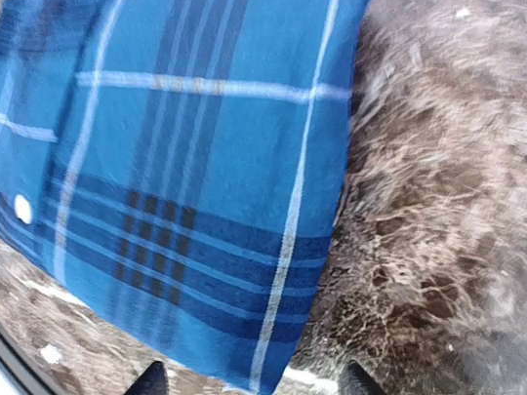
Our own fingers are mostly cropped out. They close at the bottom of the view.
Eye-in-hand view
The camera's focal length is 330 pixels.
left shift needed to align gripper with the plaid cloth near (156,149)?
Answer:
Yes
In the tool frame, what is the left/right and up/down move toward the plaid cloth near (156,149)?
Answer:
Left by 1.5 inches and up by 2.1 inches
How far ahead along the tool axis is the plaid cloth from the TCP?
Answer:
2.3 inches
